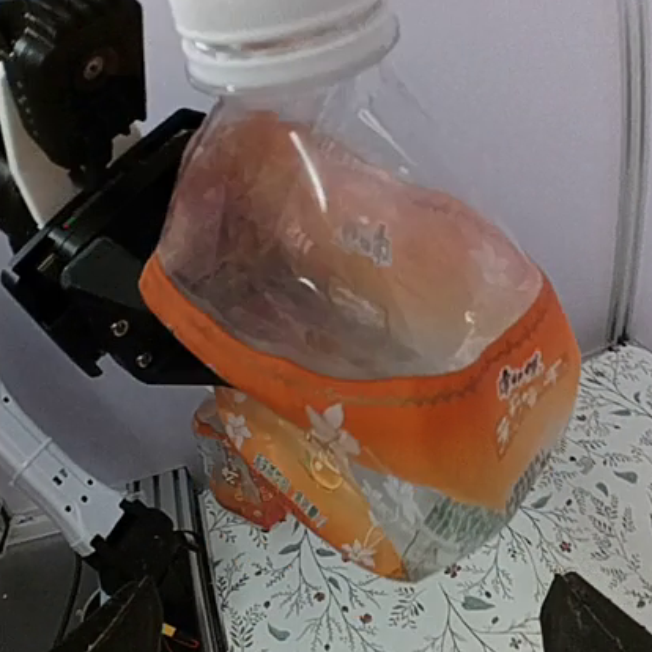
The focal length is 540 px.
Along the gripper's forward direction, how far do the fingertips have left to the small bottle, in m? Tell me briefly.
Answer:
Approx. 0.010 meters.
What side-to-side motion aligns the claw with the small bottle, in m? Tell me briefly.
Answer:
0.006 meters right, approximately.
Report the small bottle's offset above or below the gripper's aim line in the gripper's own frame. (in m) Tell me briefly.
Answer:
0.052 meters up.
